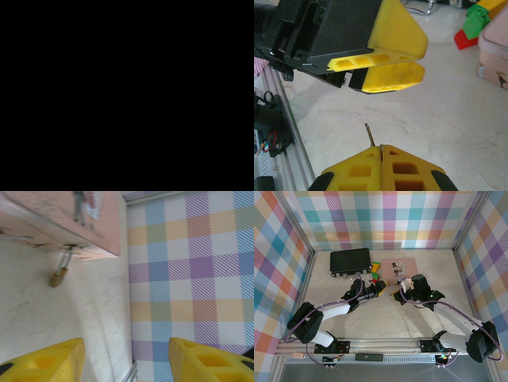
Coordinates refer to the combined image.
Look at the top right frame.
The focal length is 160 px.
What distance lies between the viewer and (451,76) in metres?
0.285

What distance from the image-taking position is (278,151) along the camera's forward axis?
0.378m

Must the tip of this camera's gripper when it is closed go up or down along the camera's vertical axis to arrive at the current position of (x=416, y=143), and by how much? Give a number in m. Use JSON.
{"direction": "down", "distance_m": 0.045}

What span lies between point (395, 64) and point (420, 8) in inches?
12.58

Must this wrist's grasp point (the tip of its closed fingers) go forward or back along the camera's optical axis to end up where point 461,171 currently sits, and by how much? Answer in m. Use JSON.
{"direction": "forward", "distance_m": 0.127}

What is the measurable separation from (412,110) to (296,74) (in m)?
0.415

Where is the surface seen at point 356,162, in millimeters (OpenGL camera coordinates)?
(-10, -31, -72)

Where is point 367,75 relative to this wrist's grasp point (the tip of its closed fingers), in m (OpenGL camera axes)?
(-0.014, 0.056, -0.067)

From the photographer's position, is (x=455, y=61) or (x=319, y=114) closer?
(x=455, y=61)

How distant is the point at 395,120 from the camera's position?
0.969 feet

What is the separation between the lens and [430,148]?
25.0 centimetres

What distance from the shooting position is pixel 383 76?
0.510 feet

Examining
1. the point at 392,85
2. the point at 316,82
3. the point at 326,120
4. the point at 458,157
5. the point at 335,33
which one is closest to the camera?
the point at 335,33

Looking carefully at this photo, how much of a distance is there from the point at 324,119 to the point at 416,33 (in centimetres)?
33.4

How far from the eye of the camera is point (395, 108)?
0.306 m

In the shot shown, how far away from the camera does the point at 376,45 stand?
0.262 ft

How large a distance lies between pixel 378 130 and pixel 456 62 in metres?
0.197

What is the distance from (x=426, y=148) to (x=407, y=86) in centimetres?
14.3

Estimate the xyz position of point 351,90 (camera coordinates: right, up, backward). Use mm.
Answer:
(-67, 14, -376)

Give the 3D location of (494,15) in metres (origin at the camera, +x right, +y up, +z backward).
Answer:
(0.208, 0.144, -0.279)

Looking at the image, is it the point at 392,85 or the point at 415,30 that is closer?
the point at 415,30

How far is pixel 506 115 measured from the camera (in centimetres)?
22.5

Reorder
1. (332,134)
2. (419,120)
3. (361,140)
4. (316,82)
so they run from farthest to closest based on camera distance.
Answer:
(316,82)
(332,134)
(361,140)
(419,120)

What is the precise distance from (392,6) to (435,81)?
0.234 m

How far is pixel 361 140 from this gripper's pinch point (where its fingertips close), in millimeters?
224

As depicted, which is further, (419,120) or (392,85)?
(419,120)

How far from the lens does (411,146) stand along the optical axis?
26.3 cm
